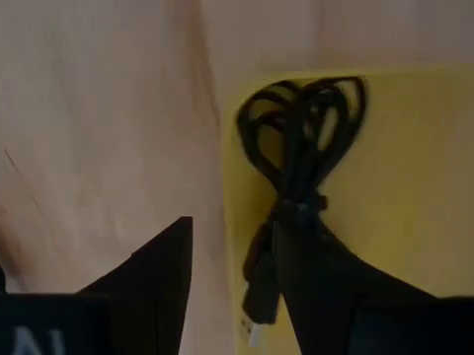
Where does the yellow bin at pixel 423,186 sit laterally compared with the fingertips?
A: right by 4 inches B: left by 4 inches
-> A
